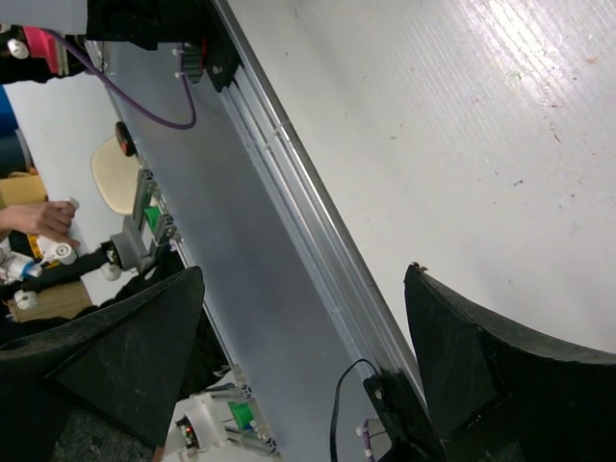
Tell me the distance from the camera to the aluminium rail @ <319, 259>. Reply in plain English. I'd say 0.457m.
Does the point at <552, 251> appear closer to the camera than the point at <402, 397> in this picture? yes
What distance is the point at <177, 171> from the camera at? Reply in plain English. Looks like 0.759m.
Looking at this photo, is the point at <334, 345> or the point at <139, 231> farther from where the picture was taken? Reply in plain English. Looks like the point at <139, 231>.
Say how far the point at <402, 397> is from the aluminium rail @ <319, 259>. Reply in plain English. It comes to 0.178m.
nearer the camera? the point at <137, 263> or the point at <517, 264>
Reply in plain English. Going with the point at <517, 264>.
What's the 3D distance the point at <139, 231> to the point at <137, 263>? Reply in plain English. The distance is about 0.091m.
